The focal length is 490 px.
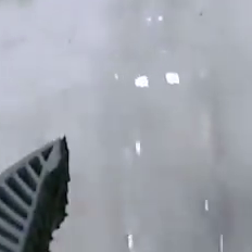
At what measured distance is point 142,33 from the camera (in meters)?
0.15

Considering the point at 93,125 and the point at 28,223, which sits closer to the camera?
the point at 28,223

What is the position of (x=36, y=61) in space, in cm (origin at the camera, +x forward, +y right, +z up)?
(15.7, -2.9, 2.1)

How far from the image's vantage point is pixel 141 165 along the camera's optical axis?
0.17 m

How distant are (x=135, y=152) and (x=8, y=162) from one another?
45mm

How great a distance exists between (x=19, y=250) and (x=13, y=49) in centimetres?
8.1

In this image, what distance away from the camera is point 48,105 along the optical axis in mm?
162

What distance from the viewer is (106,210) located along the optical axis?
175 mm

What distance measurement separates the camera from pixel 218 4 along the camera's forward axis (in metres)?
0.14

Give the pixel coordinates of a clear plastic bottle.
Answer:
(153,100)

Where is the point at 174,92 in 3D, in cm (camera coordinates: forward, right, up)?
(15.6, 1.5, 1.1)

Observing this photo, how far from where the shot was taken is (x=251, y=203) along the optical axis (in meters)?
0.17

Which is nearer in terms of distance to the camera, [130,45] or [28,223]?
[28,223]

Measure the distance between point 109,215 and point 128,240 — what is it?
1.2cm

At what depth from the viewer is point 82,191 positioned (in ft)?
0.57

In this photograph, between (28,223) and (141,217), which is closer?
(28,223)

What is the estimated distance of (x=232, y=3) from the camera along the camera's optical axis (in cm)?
14.3

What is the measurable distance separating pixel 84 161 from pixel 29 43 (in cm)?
4.4
